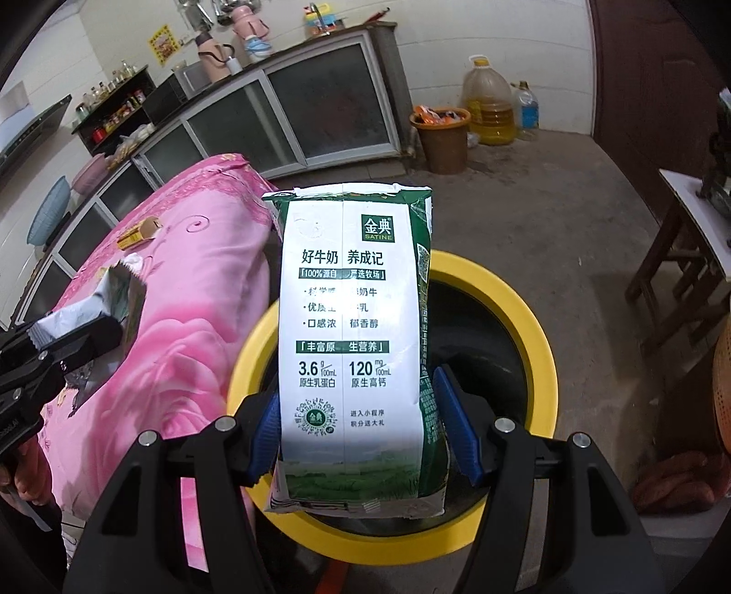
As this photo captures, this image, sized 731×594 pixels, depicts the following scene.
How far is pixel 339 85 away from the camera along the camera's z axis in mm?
911

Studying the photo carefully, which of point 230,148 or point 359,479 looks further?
point 230,148

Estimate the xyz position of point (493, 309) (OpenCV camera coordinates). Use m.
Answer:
(0.108, 0.010, 0.220)

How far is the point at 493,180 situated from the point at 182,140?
5.565 feet

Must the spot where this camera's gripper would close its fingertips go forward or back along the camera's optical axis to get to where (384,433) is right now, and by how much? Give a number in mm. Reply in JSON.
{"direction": "back", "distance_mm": 38}

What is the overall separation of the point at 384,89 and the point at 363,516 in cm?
120.4

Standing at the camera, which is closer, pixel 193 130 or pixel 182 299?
pixel 182 299

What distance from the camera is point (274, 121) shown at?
1081mm

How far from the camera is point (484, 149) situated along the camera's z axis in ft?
4.015

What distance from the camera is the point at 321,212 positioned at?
115mm

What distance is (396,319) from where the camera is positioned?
0.340ft

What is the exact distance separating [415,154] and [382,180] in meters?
0.214

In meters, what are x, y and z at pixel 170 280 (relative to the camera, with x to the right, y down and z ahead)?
(-0.250, -0.021, 0.298)

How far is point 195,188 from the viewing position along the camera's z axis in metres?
0.489

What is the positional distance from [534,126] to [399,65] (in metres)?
0.811

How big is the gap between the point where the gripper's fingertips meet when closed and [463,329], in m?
0.175

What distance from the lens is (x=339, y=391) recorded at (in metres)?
0.094

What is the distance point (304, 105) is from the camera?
1010 millimetres

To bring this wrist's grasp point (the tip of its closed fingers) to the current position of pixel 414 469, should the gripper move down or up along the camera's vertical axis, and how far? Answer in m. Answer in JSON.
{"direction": "down", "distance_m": 0.028}

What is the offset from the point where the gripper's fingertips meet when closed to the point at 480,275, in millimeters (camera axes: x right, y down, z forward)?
(99, -55, 101)

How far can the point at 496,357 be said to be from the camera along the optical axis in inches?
9.15

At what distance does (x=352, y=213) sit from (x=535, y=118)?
1.666 metres

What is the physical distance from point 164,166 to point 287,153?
978 mm

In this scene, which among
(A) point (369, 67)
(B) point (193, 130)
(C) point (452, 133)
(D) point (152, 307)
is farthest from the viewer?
(B) point (193, 130)

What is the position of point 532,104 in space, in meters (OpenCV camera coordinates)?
(0.893, -1.031, 1.038)

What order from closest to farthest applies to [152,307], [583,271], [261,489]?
1. [261,489]
2. [152,307]
3. [583,271]

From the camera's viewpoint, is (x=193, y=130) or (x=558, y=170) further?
(x=193, y=130)
